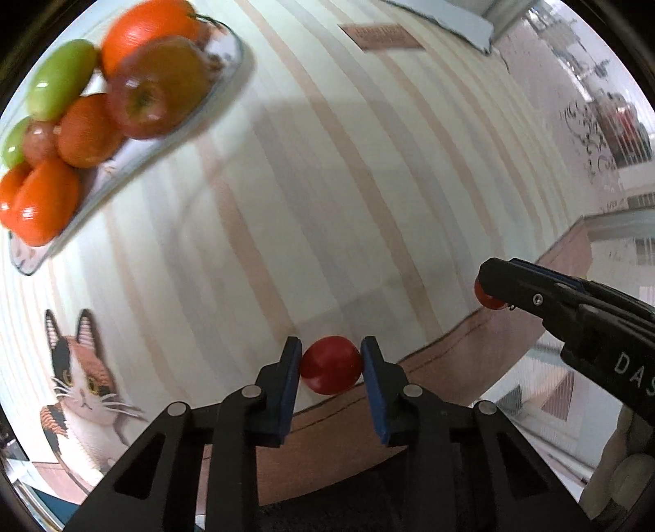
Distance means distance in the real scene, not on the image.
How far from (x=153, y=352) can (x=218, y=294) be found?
0.064 meters

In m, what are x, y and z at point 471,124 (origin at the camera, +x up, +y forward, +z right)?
(0.132, 0.160, 0.122)

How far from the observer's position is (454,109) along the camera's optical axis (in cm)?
15.8

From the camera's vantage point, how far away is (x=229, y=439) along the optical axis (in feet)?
0.171

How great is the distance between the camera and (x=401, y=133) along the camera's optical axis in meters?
0.151

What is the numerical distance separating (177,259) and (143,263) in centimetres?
2.7

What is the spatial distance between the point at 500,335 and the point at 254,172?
21.3cm

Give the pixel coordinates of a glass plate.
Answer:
(220, 80)

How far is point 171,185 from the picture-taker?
0.430ft

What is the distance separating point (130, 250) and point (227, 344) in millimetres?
92

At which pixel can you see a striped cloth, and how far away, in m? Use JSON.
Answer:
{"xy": [328, 184], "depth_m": 0.144}

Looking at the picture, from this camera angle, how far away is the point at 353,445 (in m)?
0.146

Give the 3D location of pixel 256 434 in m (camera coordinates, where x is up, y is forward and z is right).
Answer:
(-0.047, 0.062, -0.022)

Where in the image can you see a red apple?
(158, 92)

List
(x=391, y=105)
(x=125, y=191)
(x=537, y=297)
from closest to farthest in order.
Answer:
(x=537, y=297)
(x=125, y=191)
(x=391, y=105)

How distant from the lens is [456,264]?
15.6 cm

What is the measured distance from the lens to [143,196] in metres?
0.128

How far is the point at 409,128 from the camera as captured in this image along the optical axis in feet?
0.498

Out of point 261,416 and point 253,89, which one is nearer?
point 261,416

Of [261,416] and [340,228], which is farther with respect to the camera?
[340,228]

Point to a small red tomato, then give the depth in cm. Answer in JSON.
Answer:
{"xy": [330, 365], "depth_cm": 10.6}
